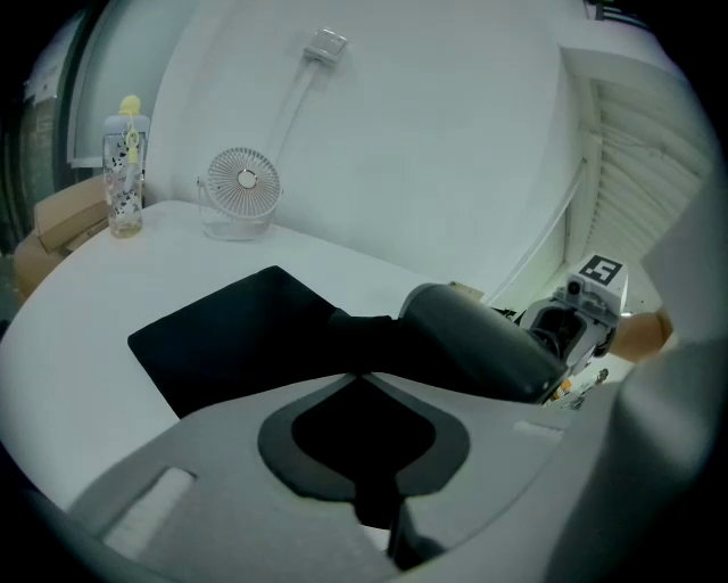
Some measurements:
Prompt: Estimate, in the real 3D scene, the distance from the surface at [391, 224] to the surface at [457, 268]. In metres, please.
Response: Approximately 0.556 m.

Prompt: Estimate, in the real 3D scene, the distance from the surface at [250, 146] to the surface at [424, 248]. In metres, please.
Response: Approximately 0.742 m.

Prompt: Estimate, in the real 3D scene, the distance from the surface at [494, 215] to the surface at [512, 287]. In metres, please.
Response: Approximately 1.091 m.

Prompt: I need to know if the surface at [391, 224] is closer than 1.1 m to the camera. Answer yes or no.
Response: Yes.

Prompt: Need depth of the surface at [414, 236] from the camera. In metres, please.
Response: Approximately 0.686 m.

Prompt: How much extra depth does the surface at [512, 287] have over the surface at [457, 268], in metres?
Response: The gap is 0.469 m.

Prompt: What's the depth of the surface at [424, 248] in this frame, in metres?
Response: It's about 0.748 m away.

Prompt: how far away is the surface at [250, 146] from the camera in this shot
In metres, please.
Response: Estimated at 0.325 m.

